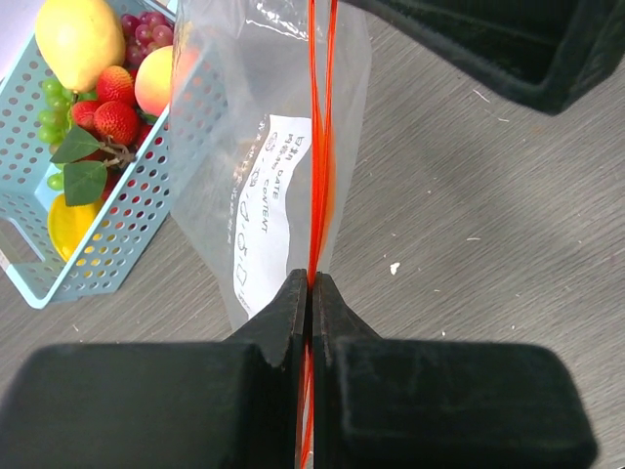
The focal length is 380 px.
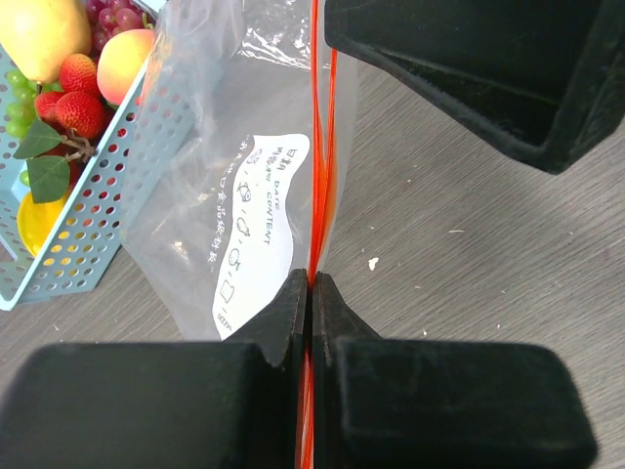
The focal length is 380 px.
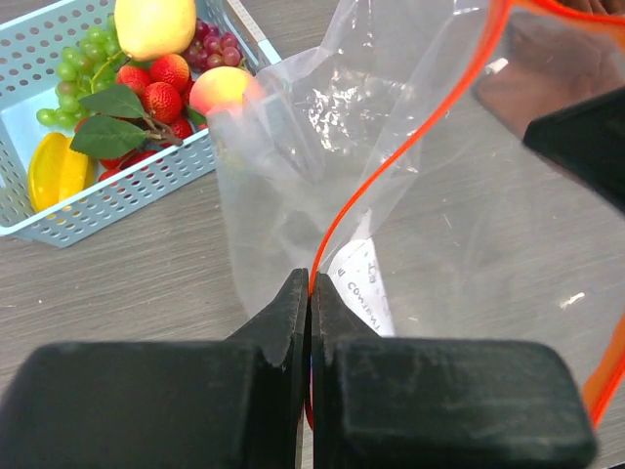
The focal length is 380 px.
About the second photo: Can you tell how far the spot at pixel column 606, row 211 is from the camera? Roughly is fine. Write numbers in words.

Nine inches

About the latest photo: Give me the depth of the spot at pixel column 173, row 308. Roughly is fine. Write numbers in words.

Fifteen inches

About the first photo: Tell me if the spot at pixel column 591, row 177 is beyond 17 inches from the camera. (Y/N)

N

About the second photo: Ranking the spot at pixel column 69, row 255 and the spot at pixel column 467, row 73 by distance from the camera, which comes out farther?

The spot at pixel column 69, row 255

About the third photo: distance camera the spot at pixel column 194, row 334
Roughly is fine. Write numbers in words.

Fifteen inches

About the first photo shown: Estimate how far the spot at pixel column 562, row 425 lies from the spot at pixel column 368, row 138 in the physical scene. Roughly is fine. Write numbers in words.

Thirteen inches

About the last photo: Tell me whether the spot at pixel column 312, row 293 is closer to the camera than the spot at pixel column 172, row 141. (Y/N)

Y

